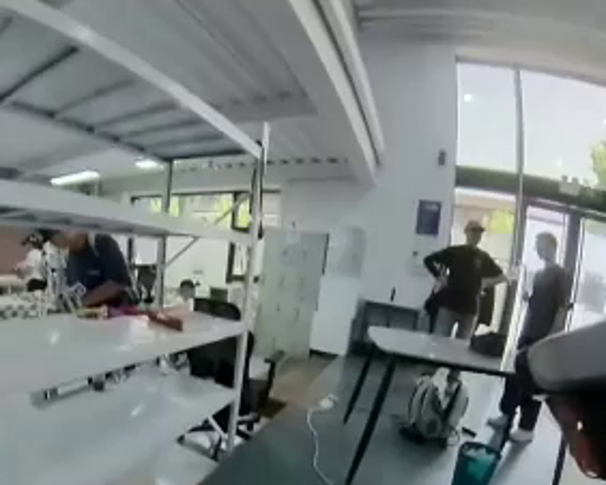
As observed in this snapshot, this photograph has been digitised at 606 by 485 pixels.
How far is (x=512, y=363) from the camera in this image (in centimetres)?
157.8

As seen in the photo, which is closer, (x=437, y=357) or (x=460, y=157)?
(x=437, y=357)

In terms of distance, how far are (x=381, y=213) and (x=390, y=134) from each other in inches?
44.81

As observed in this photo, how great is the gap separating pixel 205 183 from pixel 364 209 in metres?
2.672

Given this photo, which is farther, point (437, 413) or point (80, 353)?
point (437, 413)

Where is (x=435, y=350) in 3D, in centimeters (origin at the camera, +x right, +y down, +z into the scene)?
(71.0, 53.1, 164.5)

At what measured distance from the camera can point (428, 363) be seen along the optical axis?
1465 millimetres

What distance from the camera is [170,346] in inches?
40.82

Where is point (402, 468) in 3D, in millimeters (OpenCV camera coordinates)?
(665, 1280, 1637)

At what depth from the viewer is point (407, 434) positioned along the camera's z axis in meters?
2.084

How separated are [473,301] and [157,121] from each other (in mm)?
3029

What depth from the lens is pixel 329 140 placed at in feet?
14.252

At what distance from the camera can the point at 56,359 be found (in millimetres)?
651

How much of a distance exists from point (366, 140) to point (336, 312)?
2.173 meters

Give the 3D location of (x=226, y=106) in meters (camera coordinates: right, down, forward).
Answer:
(-0.729, -1.441, 3.357)

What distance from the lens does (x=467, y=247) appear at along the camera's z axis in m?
3.224

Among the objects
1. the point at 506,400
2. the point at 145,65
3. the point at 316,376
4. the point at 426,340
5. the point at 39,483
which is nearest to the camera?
the point at 39,483

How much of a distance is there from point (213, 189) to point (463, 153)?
151.27 inches

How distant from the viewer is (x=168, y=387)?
1.412m

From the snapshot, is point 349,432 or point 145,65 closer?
point 145,65

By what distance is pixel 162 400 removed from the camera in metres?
1.248

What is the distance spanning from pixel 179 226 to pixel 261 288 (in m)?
3.796

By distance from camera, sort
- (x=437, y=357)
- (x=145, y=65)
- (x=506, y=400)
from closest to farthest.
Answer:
(x=145, y=65), (x=437, y=357), (x=506, y=400)
